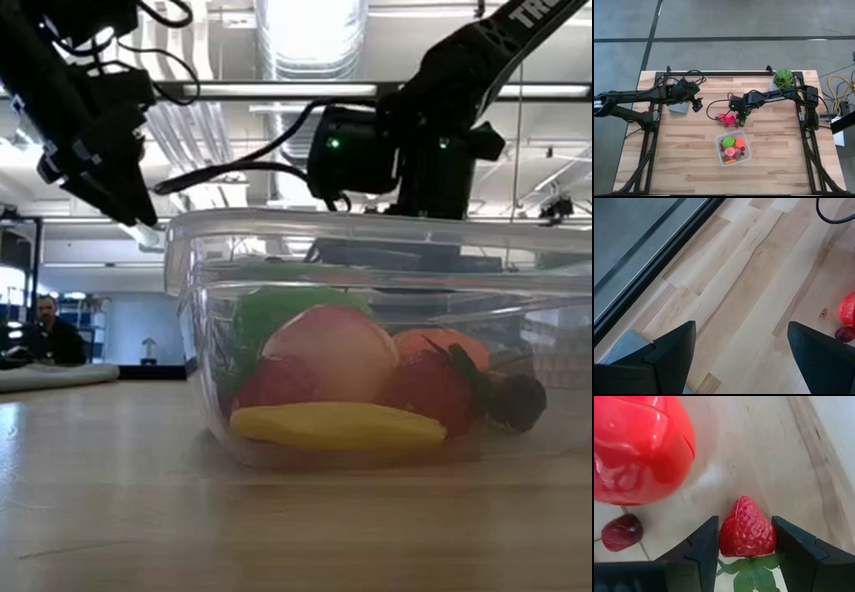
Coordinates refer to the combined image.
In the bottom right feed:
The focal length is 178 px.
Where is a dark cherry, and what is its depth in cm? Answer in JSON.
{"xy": [622, 531], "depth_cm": 9.9}
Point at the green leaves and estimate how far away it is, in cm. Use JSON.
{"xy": [749, 570], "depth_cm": 9.5}
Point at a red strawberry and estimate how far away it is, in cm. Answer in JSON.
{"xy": [746, 531], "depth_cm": 9.1}
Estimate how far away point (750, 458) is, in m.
0.110
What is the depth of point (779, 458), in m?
0.109
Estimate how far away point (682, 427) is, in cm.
6.8
